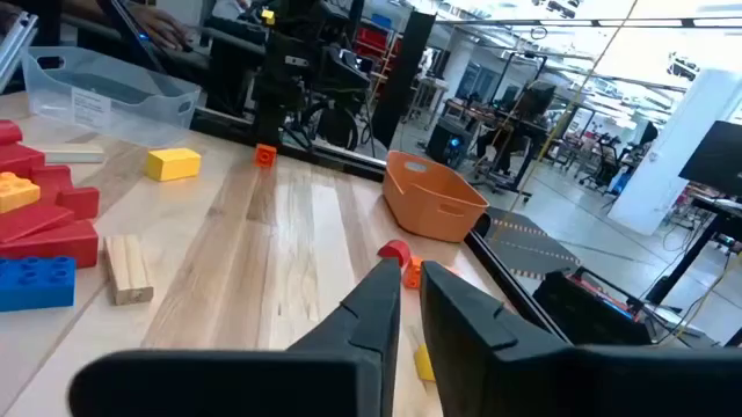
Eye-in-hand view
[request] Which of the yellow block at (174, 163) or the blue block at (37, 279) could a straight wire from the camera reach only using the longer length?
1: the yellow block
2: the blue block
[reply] 1
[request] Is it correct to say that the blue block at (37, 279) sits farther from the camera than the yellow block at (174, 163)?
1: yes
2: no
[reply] 2
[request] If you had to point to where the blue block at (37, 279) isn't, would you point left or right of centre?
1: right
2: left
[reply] 1
